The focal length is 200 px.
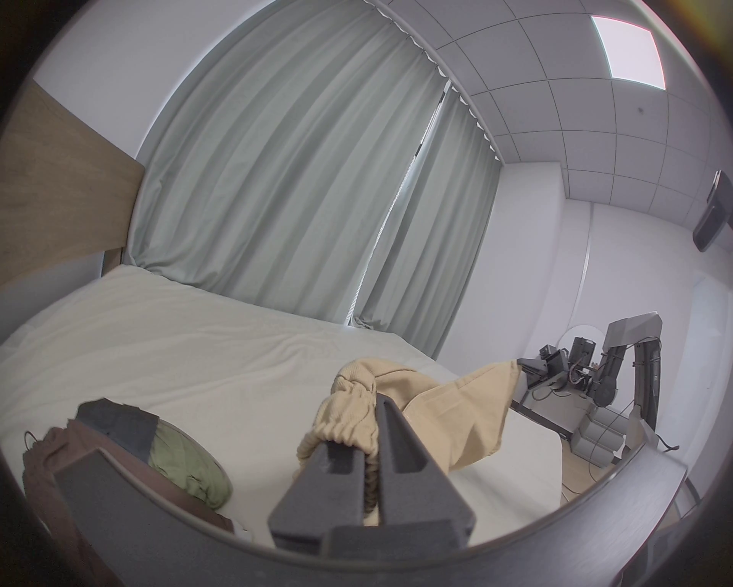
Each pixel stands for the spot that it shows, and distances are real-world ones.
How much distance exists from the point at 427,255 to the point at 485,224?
107.5 cm

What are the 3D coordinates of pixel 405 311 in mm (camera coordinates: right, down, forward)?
(362, 162, 1792)

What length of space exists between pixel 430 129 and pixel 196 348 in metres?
2.07

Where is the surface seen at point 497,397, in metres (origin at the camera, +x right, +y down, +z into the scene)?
(0.189, 0.149, 0.232)

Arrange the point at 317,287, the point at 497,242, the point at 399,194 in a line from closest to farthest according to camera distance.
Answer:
the point at 317,287, the point at 399,194, the point at 497,242

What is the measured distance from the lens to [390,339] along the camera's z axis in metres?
1.52

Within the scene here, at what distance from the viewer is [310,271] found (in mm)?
1193

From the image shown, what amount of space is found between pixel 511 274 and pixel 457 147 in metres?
1.43

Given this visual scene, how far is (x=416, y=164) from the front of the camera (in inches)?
53.88

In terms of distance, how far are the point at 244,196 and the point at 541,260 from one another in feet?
8.61

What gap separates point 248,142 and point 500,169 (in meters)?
2.90

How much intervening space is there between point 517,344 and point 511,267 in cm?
83.7

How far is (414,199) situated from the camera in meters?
1.44

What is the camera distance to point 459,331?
212.6cm

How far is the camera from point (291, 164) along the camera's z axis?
958 millimetres

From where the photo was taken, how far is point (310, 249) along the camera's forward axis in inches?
45.09

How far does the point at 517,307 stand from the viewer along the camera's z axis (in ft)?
5.86

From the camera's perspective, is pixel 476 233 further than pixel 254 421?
Yes

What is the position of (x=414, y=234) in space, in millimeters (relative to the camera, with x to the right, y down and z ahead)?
(378, -466, 1506)

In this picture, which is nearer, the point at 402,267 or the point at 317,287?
the point at 317,287

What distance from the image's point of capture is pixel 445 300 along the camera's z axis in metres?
2.02

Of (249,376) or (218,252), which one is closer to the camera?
(249,376)

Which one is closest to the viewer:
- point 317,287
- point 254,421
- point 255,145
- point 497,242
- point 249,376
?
point 254,421
